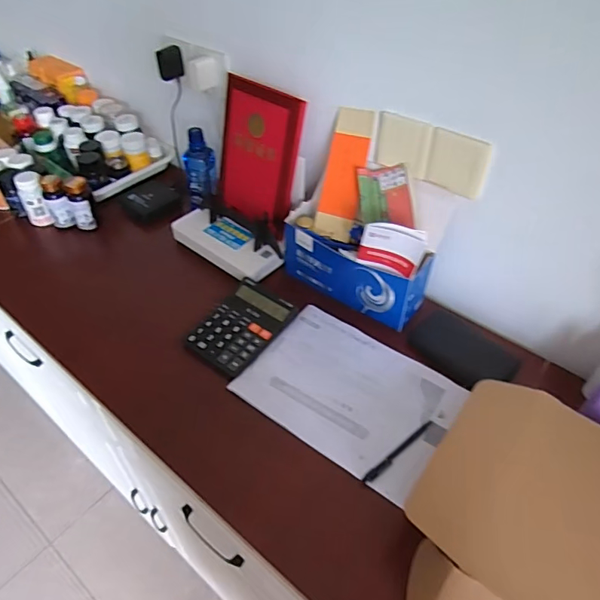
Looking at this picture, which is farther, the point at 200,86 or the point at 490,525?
the point at 200,86

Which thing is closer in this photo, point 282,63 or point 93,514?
point 93,514

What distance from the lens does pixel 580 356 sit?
709 mm

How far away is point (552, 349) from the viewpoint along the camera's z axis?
74.5cm

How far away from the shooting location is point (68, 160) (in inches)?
40.99

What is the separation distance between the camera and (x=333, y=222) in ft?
2.57

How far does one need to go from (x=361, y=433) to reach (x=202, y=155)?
24.10 inches

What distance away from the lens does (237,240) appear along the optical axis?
882 millimetres

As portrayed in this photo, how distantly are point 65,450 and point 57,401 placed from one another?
0.15 metres

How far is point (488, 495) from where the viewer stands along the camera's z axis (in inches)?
19.98

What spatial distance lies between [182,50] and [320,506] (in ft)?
2.77

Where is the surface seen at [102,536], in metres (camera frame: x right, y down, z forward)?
(-0.530, 0.635, 1.261)

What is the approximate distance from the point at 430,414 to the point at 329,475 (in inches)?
6.73

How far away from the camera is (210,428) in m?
0.66

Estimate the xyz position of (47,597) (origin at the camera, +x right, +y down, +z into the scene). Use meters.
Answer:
(-0.629, 0.742, 1.171)

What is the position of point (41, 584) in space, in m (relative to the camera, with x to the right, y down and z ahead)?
(-0.658, 0.725, 1.197)

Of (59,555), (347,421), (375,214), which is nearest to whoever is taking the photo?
(347,421)

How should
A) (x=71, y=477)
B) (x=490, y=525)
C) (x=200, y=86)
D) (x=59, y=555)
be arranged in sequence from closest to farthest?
1. (x=490, y=525)
2. (x=200, y=86)
3. (x=59, y=555)
4. (x=71, y=477)

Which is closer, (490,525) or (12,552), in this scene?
(490,525)

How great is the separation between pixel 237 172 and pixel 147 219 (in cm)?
23.4

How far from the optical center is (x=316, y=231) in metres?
0.80

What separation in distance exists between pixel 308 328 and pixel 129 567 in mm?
900

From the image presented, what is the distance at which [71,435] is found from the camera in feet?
4.74
